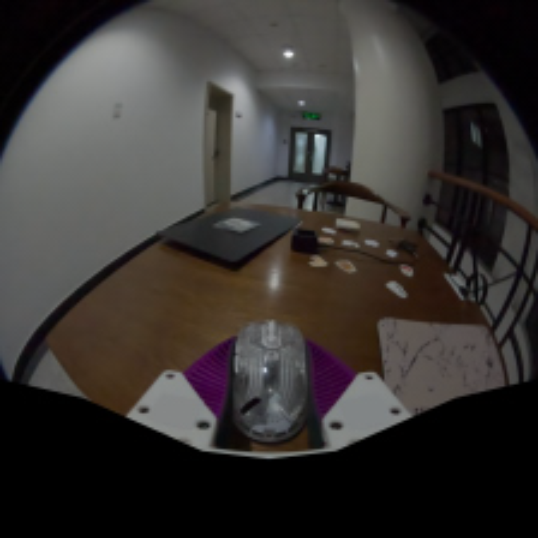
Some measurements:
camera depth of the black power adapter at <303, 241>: 401 mm
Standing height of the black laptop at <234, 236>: 15 mm
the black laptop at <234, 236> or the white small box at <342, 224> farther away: the white small box
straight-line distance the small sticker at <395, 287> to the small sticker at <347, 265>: 99 mm
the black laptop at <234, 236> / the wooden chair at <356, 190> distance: 1097 mm
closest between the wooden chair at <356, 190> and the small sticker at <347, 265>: the small sticker
